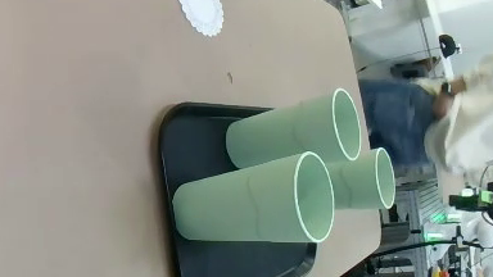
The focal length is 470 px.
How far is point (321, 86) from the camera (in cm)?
87.9
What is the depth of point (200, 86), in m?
0.578
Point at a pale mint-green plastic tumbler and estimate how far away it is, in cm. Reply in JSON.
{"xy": [277, 200], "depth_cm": 40.9}
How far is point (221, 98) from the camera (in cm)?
61.1
